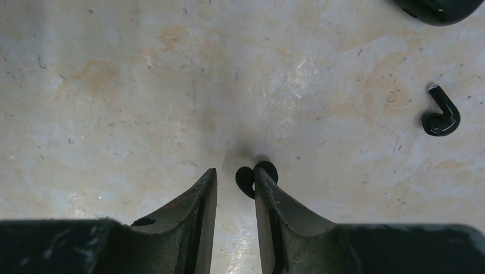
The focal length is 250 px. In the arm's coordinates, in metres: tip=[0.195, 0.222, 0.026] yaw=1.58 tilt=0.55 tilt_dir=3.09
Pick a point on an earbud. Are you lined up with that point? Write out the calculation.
Earbud: pixel (440, 123)
Going straight down, the gripper lands at: (235, 163)
Gap right in the image ≈ 0.122 m
Gap up in the image ≈ 0.030 m
Image right, in the arm's axes = (cos(yaw), sin(yaw)) = (cos(1.58), sin(1.58)) = (-0.009, 1.000)
Image up, in the arm's axes = (-sin(yaw), cos(yaw)) = (-1.000, -0.009)
Move = gap right × image right + gap up × image up = 0.122 × (-0.009, 1.000) + 0.030 × (-1.000, -0.009) = (-0.031, 0.122) m
New position = tip + move = (0.195, 0.222) + (-0.031, 0.122) = (0.164, 0.344) m
Length of the move = √((-0.031)² + 0.122²) = 0.126 m
Lined up (within 0.02 m)? 0.126 ≥ 0.02, so no
